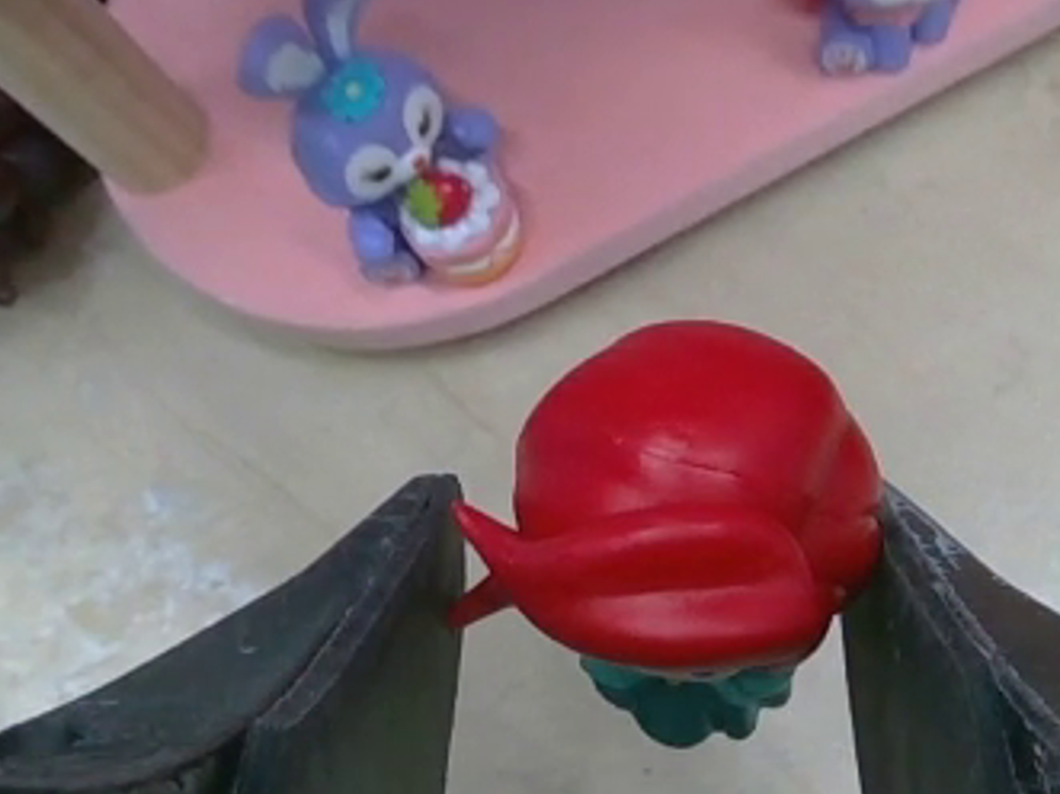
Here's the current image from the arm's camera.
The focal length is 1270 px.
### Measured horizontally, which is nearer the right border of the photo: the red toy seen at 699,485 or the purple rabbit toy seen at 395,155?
the red toy

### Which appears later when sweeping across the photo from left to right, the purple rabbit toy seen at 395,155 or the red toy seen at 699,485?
the red toy

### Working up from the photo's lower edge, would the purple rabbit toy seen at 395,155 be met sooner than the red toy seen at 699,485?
no

